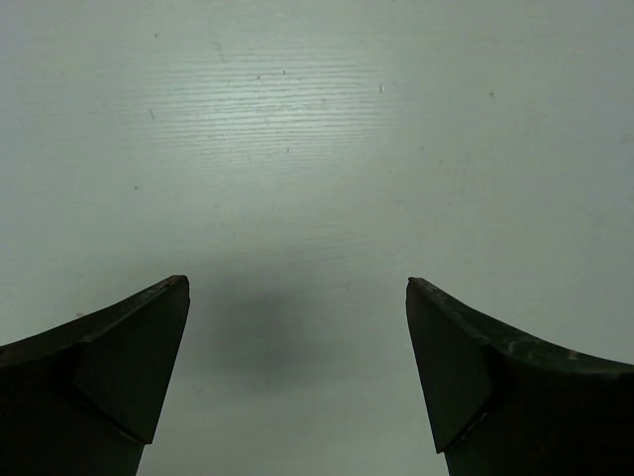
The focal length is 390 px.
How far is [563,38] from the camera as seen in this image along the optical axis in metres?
0.304

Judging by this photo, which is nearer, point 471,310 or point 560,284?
point 471,310

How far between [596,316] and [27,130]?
1.578 feet

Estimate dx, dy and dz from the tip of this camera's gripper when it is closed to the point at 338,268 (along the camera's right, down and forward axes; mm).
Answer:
(28, 4, 156)

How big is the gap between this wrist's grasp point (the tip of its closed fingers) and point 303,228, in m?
0.149

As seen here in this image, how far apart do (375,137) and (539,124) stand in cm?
13.8

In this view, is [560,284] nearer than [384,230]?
No

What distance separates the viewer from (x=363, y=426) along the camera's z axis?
33.0cm

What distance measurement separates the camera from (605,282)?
344 mm

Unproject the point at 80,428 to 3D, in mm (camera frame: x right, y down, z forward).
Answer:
(-49, 40, 82)

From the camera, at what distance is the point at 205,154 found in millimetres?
278

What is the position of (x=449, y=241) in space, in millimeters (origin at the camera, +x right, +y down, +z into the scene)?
(113, 0, 315)

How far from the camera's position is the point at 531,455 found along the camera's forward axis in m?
0.069

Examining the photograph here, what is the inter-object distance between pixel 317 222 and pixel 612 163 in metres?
0.259

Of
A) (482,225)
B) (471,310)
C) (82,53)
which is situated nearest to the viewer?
(471,310)

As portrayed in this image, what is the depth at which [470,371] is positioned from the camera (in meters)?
0.089

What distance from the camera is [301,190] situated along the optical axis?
292 mm

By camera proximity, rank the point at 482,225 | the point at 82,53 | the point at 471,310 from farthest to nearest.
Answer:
the point at 482,225 → the point at 82,53 → the point at 471,310

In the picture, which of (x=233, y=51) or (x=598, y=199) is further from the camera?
(x=598, y=199)

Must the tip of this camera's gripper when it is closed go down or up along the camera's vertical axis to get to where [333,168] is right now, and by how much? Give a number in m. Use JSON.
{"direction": "up", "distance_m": 0.072}

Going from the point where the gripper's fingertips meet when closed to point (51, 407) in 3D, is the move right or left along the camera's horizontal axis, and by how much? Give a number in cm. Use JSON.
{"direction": "left", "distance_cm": 4.4}

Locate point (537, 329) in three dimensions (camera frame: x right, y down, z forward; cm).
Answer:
(20.2, 7.8, 34.1)

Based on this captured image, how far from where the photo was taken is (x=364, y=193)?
0.299 metres

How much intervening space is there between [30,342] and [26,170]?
9.15 inches

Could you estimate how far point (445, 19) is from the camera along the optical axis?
0.288 m

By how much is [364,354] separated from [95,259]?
218 mm

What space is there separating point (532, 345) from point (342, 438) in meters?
0.287
